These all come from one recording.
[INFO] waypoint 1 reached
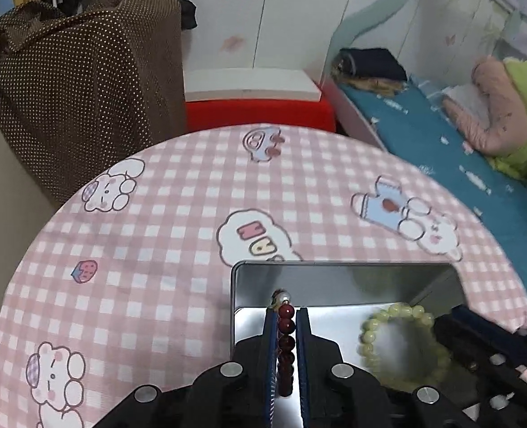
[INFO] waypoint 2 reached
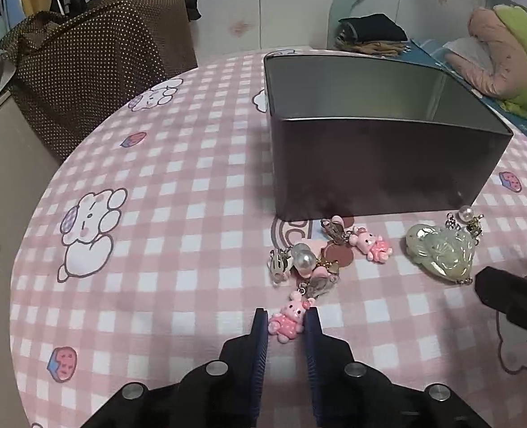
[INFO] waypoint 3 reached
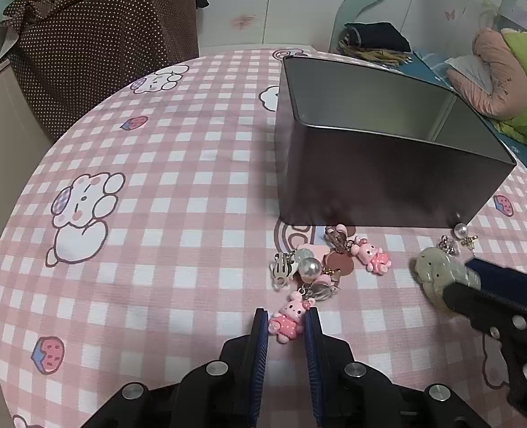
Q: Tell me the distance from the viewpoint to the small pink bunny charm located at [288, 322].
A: 12.4 cm
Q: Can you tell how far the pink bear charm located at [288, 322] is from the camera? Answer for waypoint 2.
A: 12.3 cm
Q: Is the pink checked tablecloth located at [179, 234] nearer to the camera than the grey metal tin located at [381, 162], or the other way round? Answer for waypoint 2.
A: the grey metal tin
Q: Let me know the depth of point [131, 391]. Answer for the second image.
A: 6.1 cm
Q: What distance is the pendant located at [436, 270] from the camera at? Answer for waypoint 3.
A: 13.0 cm
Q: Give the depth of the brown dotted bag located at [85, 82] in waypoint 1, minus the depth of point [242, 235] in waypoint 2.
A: 35.2 cm
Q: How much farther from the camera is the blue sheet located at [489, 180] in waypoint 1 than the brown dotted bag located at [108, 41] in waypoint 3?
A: 34.1 cm
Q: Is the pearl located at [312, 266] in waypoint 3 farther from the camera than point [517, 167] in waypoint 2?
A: no
